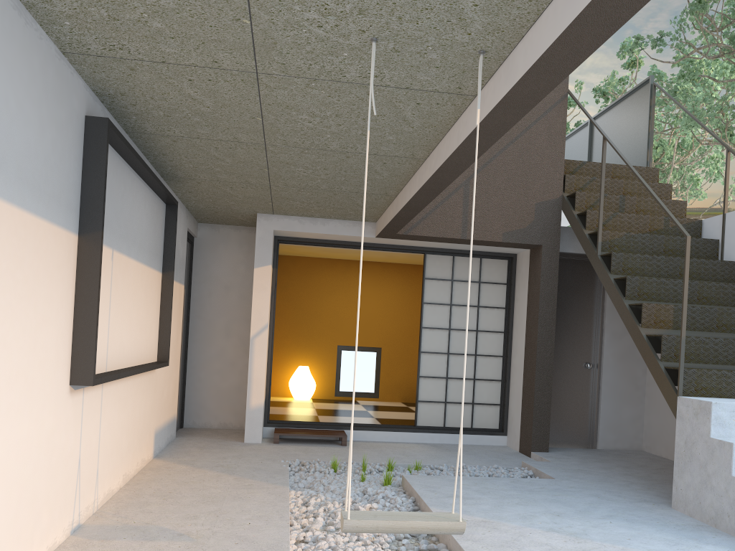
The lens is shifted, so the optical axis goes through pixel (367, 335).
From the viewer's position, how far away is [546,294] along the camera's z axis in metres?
6.06

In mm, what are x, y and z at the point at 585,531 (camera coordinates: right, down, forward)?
(1196, 1080, 3479)

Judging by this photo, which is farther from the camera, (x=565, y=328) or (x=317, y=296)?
(x=317, y=296)

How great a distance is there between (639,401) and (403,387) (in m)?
3.68

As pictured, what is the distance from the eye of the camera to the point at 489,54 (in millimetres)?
2467

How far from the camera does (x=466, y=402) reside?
677 centimetres

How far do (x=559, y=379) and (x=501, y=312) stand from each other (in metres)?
0.93

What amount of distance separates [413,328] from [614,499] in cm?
539

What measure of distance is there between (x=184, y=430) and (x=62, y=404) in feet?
12.3

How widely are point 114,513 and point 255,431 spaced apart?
2517mm

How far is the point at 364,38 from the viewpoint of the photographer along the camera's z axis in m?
2.39

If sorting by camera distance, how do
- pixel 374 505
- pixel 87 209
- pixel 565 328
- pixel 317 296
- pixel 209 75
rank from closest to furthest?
pixel 209 75 < pixel 87 209 < pixel 374 505 < pixel 565 328 < pixel 317 296

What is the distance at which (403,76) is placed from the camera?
2714 millimetres

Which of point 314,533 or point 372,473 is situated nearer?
point 314,533

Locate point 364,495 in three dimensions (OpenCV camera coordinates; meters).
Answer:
(-0.02, 1.07, 4.25)

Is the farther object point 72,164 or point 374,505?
point 374,505

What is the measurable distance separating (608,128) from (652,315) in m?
3.89

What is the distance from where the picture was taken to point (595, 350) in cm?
655

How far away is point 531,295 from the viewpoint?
626 cm

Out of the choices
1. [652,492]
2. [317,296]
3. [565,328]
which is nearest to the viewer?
[652,492]

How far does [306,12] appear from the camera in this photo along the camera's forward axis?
2.22 metres

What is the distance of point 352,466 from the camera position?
5071mm

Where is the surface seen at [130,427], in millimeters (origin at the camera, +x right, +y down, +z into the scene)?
(-1590, 621, 4248)
